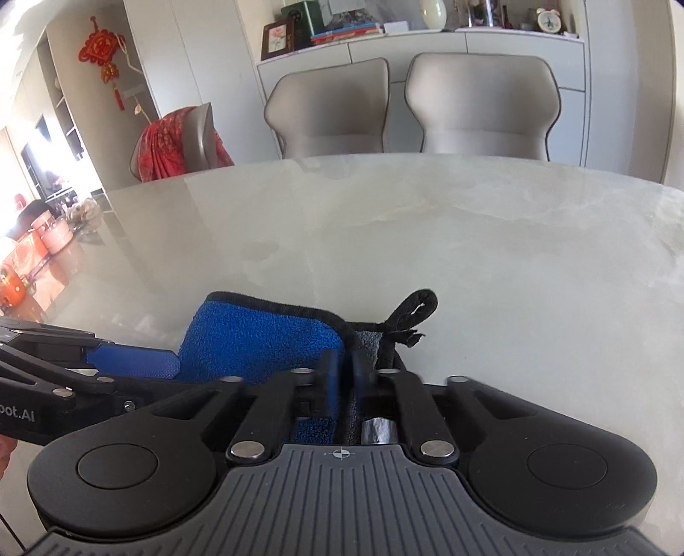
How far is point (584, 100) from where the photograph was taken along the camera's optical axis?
2.245 ft

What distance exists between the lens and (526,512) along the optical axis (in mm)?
36

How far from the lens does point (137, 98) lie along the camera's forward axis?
2.153m

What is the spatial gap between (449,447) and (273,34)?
1484mm

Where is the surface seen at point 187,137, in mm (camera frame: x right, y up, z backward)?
(-549, 518, -943)

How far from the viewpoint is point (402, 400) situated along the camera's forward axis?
3.09 inches

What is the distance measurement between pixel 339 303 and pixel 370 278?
32mm

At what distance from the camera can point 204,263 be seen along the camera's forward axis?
304mm

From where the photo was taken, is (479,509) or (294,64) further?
(294,64)

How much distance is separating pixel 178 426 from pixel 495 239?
0.824 feet

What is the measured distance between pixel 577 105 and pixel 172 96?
1.791m

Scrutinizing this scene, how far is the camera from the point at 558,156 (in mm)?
858

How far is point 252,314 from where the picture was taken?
0.168 m

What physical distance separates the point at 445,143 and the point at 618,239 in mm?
729

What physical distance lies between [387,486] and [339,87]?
1037mm

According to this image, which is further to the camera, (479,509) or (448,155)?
(448,155)

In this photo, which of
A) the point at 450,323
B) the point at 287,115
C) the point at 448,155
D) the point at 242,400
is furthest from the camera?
the point at 287,115

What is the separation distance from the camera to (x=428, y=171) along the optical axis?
36.1 cm

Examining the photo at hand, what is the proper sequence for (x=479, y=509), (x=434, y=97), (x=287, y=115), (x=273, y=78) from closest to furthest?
(x=479, y=509)
(x=434, y=97)
(x=287, y=115)
(x=273, y=78)

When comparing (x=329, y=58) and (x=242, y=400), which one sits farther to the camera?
(x=329, y=58)

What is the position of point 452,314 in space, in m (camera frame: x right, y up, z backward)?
(0.068, -0.019, -0.194)

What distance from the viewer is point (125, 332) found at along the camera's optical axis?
24.8 cm

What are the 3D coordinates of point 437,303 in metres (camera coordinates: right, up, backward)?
(0.061, -0.012, -0.204)
